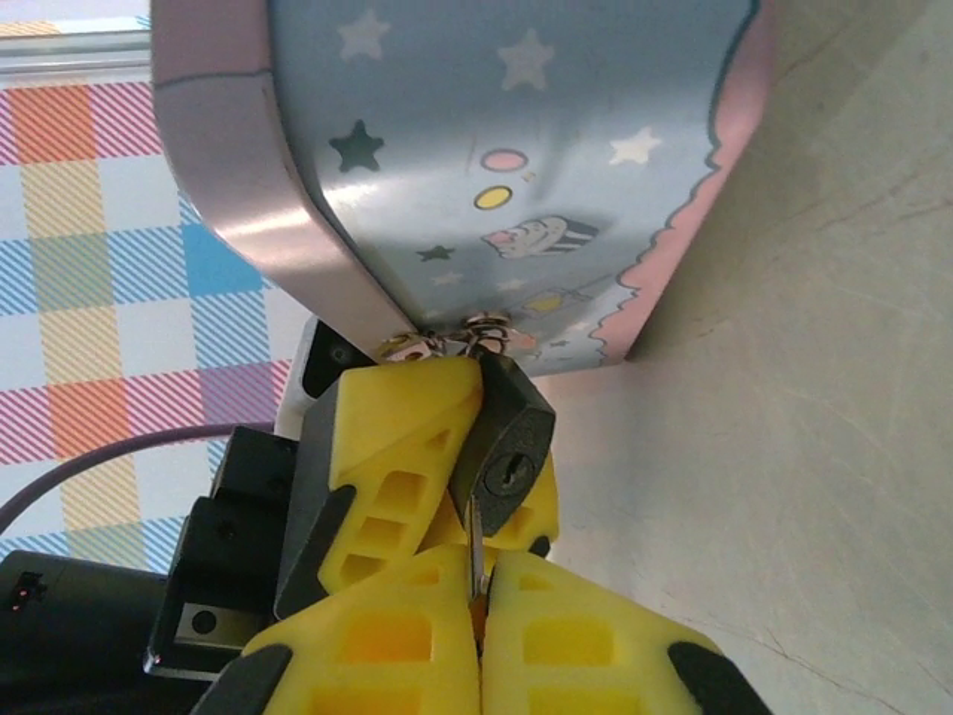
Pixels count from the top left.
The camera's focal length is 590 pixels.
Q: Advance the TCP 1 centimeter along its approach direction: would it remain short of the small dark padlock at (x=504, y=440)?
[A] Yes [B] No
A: A
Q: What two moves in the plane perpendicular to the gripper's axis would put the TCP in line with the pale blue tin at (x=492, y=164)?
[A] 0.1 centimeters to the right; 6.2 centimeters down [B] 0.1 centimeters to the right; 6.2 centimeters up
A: B
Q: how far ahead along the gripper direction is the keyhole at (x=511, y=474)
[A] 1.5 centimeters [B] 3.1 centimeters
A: B
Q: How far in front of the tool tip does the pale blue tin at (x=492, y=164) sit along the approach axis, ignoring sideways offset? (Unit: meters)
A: 0.012 meters
